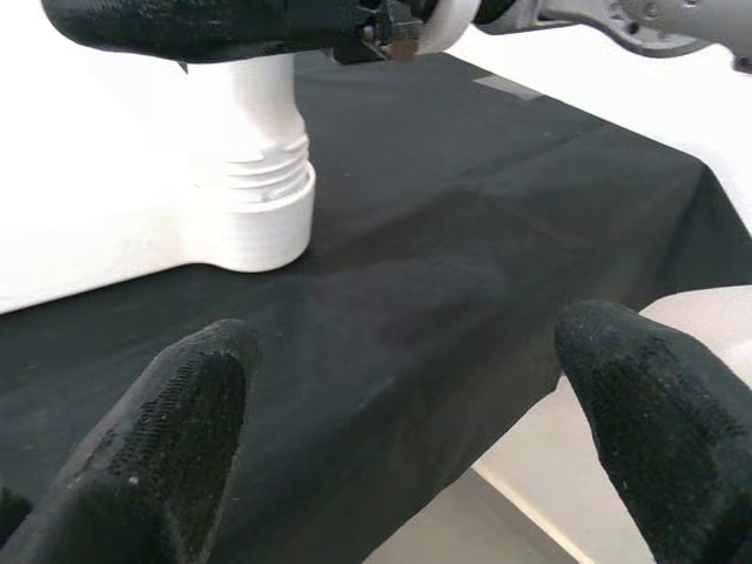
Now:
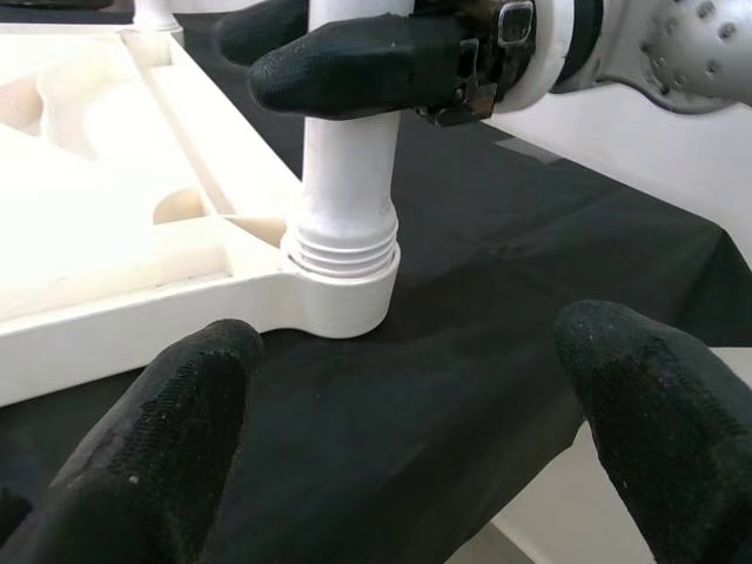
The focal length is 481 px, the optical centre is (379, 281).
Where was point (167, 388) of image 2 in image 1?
on the gripper
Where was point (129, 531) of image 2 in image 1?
on the gripper
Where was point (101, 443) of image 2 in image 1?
on the gripper
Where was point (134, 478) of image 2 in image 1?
on the gripper
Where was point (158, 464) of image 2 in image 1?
on the gripper
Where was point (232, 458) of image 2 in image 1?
on the gripper
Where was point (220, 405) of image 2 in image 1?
on the gripper
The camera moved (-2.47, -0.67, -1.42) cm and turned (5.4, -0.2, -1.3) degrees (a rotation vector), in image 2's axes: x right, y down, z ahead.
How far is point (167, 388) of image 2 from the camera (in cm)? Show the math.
In image 1: it moves with the camera, so can't triangulate
Estimated depth: about 7.0 cm
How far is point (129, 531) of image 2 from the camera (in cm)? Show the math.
In image 1: it moves with the camera, so can't triangulate
Estimated depth: about 5.6 cm
